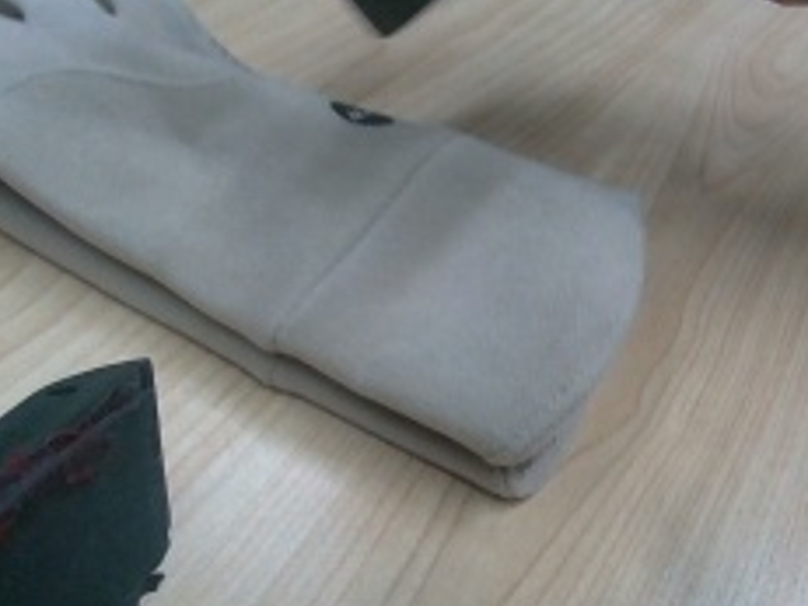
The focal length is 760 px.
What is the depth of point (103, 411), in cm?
7.7
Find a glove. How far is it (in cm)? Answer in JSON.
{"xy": [232, 215], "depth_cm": 17.0}
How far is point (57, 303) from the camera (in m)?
0.176
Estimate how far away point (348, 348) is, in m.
0.152
